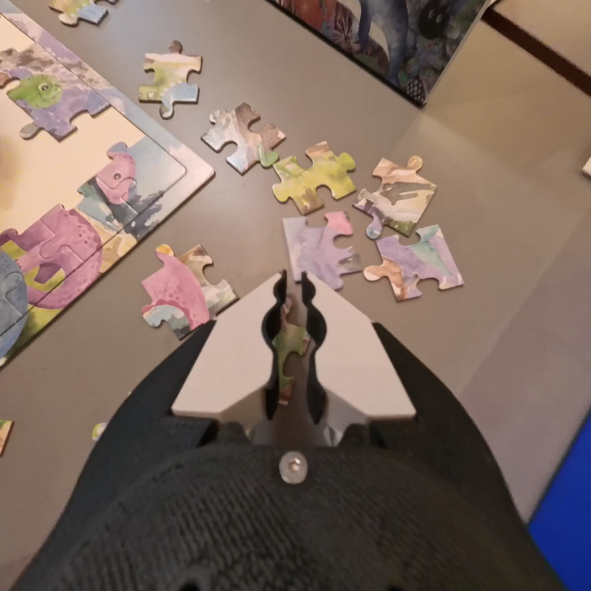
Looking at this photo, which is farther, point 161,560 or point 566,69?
point 566,69

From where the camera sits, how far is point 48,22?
0.684 ft

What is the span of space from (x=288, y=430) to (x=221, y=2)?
34.9cm

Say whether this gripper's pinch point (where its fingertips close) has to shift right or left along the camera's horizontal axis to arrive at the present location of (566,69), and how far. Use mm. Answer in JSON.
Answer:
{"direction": "right", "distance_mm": 228}

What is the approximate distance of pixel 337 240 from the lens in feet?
0.56

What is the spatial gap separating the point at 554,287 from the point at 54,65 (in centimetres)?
41.0

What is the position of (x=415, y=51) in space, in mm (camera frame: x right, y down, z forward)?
(86, -175, 178)

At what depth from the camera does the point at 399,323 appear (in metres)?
0.16

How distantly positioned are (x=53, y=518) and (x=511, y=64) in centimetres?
44.7

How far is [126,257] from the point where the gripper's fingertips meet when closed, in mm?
115

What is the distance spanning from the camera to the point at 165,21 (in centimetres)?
21.2

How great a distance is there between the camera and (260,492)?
0.05m

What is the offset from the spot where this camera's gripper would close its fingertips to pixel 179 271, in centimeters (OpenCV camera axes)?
(-7.7, -0.1, 1.2)

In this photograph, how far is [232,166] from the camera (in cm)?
18.3

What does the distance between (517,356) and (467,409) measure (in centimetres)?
4.8

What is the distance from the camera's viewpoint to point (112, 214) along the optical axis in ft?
0.56

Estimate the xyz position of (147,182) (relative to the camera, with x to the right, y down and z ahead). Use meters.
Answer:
(-0.106, -0.081, 0.178)

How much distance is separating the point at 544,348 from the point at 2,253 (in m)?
0.36

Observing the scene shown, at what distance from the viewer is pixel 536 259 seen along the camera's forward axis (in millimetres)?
171

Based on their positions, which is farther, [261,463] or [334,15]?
[334,15]

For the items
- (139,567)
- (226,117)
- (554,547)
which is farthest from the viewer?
(226,117)

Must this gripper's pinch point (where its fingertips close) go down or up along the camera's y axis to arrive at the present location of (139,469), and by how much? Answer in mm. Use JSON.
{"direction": "down", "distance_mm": 51}

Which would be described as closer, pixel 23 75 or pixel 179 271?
pixel 179 271

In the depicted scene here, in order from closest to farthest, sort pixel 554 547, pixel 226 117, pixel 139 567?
pixel 139 567 < pixel 554 547 < pixel 226 117

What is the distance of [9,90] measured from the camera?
191 mm

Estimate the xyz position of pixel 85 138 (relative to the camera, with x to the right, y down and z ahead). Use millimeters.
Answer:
(-156, -116, 184)

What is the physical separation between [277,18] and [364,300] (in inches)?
10.09
